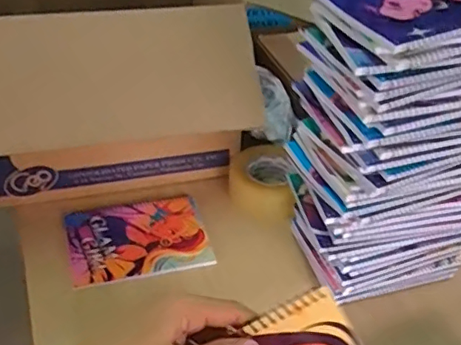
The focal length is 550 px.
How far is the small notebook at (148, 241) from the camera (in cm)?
81.9
